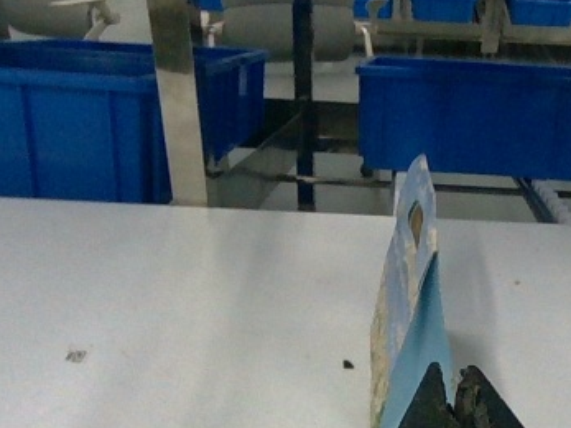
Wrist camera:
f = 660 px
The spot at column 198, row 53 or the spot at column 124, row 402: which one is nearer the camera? The spot at column 124, row 402.
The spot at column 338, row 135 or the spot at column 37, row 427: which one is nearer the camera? The spot at column 37, row 427.
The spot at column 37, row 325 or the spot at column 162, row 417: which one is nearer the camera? The spot at column 162, row 417.
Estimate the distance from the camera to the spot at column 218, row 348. About 525 millimetres.
